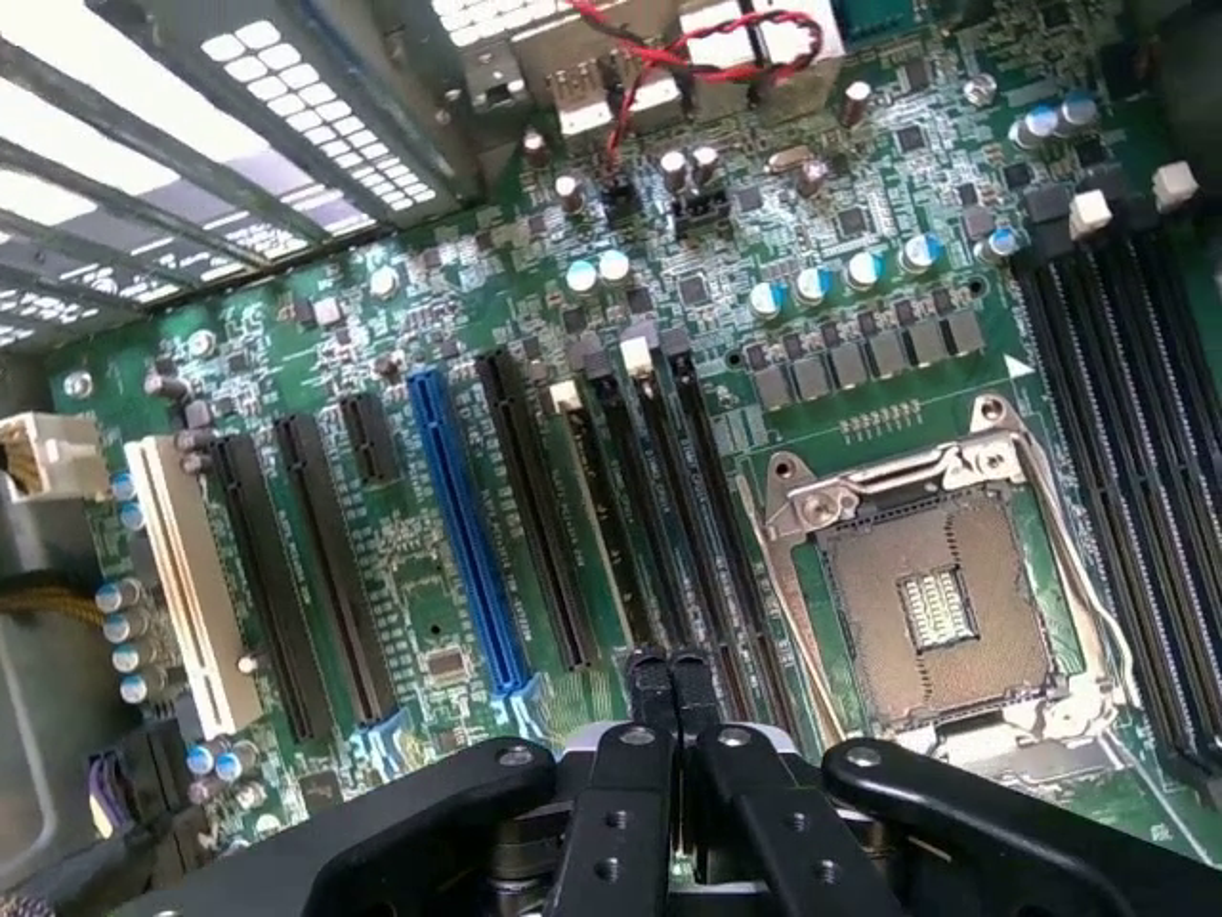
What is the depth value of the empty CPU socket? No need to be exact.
200 millimeters
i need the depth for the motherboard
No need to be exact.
206 millimeters
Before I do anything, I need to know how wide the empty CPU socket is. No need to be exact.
49 millimeters
